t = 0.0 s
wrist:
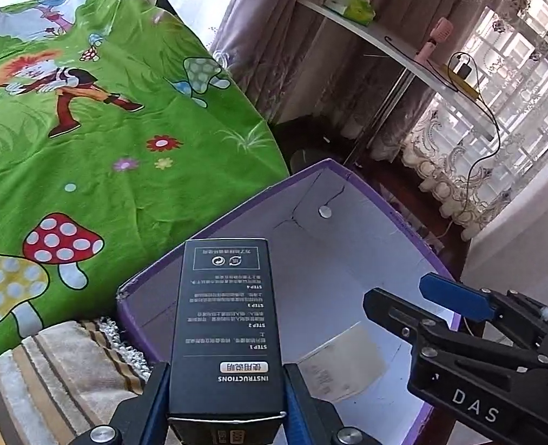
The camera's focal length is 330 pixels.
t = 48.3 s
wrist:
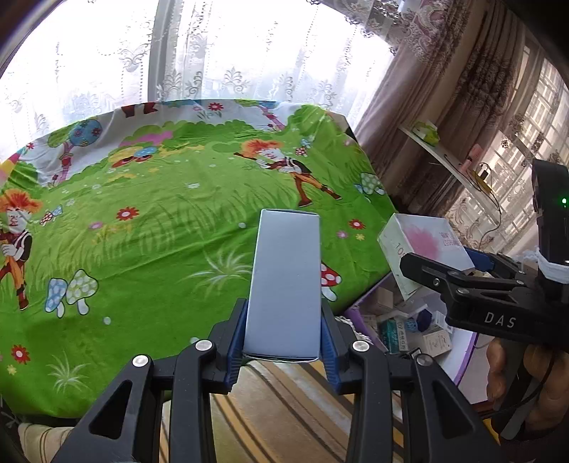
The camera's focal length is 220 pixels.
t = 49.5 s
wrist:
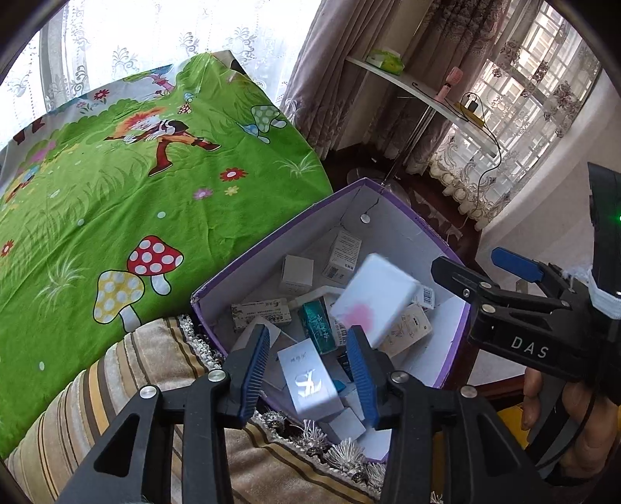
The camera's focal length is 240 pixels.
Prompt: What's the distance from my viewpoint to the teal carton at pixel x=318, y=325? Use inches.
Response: approximately 11.8 inches

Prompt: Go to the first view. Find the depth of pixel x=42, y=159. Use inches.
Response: approximately 9.8 inches

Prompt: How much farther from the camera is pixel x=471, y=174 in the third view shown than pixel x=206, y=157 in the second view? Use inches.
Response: 29.5 inches

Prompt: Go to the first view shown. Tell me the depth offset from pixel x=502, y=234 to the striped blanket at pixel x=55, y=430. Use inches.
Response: approximately -45.7 inches

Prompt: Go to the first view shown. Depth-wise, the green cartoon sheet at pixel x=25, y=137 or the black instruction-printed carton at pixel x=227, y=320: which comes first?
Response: the black instruction-printed carton

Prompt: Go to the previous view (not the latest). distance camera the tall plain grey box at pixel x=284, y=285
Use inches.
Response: approximately 4.2 inches

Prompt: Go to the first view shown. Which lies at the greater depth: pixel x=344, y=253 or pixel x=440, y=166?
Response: pixel x=440, y=166

